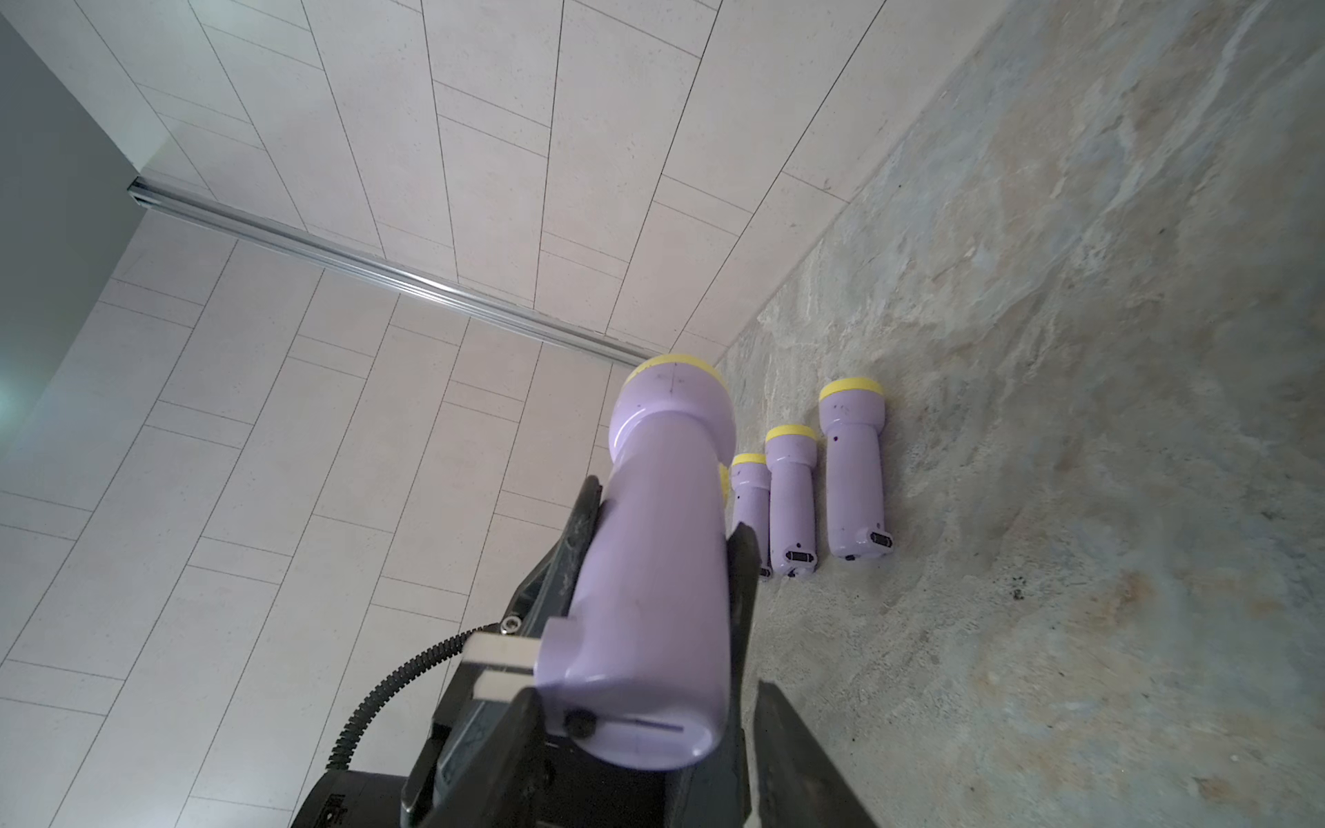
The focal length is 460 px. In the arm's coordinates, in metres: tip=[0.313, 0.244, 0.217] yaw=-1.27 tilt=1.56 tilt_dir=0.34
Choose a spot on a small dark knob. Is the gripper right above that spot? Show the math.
Small dark knob: pixel (580, 723)
Going straight down, the gripper lands at: (644, 704)
Gap right in the image ≈ -0.004 m
Gap up in the image ≈ -0.003 m
Image right, in the arm's axes = (cos(yaw), sin(yaw)) = (cos(-1.27), sin(-1.27)) = (0.296, -0.955)
Image up, in the arm's axes = (-sin(yaw), cos(yaw)) = (0.955, 0.296)
Move = gap right · image right + gap up · image up = -0.004 · (0.296, -0.955) + (-0.003) · (0.955, 0.296) = (-0.004, 0.003) m
New position = tip + move = (0.313, 0.244) + (-0.004, 0.003) = (0.309, 0.247) m
Length of the move = √((-0.004)² + 0.003²) = 0.005 m
Lined up (within 0.02 m)? 0.005 < 0.02, so yes
